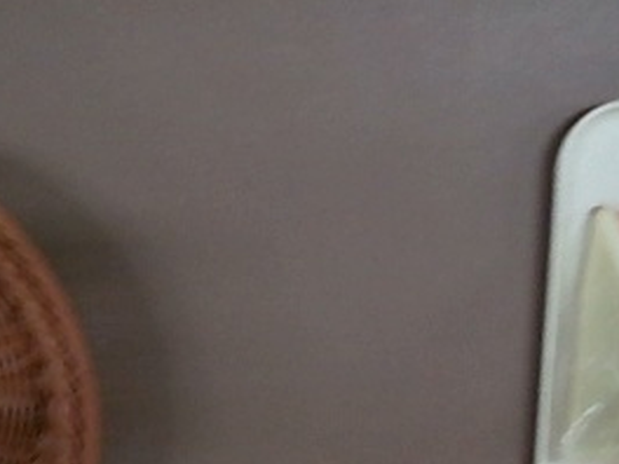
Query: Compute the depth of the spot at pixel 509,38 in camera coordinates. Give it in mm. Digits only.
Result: 488
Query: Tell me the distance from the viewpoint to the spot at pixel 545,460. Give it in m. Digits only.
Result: 0.516
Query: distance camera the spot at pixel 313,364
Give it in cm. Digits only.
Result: 50.5
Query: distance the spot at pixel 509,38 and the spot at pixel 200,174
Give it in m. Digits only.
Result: 0.174
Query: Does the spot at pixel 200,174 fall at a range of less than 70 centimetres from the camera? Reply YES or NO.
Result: YES
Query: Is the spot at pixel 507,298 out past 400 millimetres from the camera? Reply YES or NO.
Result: YES
